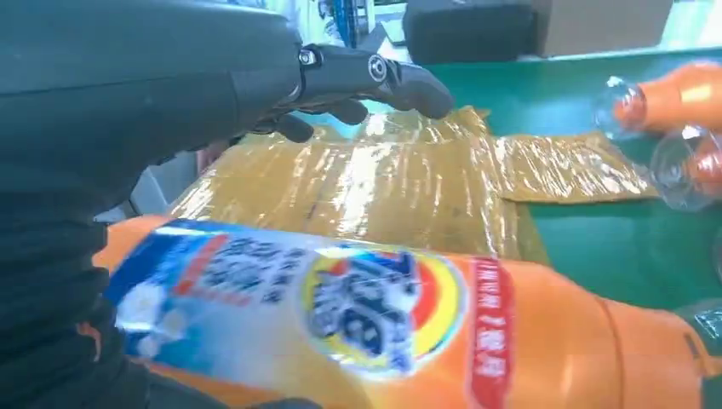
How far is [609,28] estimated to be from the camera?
0.646m

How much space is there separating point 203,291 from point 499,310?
0.114m

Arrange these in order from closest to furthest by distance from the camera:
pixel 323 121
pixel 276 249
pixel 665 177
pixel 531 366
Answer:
pixel 531 366, pixel 276 249, pixel 665 177, pixel 323 121

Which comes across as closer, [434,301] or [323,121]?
[434,301]

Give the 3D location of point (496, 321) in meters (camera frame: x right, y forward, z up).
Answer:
(0.045, 0.126, -0.040)

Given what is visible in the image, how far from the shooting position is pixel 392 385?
0.119m

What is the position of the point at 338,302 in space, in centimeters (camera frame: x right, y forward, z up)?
(-1.0, 13.7, -3.6)

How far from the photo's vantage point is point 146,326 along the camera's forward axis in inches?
5.57

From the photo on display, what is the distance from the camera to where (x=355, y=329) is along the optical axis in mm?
130

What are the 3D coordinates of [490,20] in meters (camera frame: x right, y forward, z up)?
(0.217, 0.630, 0.324)

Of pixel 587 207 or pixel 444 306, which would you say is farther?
pixel 587 207

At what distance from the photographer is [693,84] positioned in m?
0.340

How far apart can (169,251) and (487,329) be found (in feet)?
0.450

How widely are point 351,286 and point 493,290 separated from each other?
0.054 m

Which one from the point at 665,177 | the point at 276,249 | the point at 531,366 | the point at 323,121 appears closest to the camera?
the point at 531,366

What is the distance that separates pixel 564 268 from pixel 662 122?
0.774 feet

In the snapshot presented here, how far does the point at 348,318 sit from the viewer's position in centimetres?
13.3

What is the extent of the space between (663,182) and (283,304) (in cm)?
31.0

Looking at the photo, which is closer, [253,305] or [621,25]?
[253,305]

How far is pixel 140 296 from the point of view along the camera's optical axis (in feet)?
0.490

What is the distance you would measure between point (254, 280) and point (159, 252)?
5.1cm

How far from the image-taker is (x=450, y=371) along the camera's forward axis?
118 millimetres

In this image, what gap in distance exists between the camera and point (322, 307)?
0.137 meters
